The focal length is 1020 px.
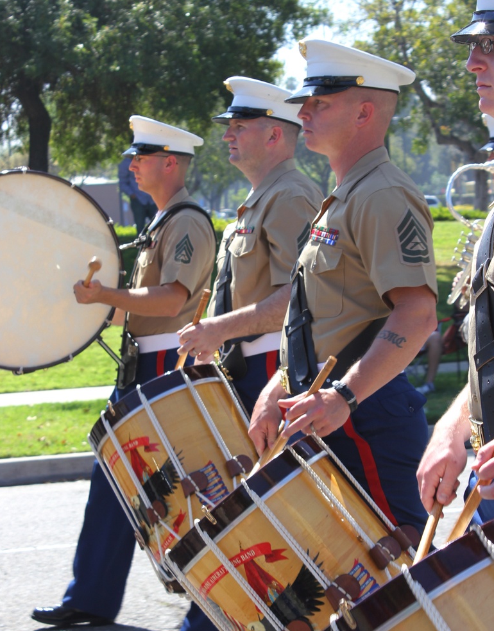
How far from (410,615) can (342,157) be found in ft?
5.69

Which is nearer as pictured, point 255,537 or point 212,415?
point 255,537

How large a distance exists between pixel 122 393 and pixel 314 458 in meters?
2.21

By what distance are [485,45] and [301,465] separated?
3.28ft

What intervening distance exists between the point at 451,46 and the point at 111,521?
48.4 feet

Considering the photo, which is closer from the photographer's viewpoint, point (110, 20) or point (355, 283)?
point (355, 283)

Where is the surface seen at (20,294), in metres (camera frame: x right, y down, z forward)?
(-1.03, -0.09, 4.66)

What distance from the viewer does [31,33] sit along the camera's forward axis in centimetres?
1711

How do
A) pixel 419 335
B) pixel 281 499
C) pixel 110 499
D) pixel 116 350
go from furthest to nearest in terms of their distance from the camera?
pixel 116 350
pixel 110 499
pixel 419 335
pixel 281 499

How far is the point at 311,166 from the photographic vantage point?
66180mm

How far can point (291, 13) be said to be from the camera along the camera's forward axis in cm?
1864

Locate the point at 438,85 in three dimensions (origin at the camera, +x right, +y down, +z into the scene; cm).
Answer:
(335, -402, 1796)

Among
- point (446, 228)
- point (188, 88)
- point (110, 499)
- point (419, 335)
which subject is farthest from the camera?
point (446, 228)

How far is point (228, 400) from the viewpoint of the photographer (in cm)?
332

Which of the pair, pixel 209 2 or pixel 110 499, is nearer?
pixel 110 499

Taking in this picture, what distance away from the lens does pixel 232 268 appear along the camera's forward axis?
3.94 metres

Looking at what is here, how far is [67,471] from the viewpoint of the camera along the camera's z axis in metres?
7.29

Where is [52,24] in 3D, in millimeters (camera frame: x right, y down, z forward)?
(-3174, -4741, 16885)

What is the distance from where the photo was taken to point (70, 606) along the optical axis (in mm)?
4339

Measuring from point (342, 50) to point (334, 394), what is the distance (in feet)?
3.58

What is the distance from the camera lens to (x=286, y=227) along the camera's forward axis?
377cm

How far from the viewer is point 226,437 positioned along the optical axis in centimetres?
321

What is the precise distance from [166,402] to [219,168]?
51.3 m
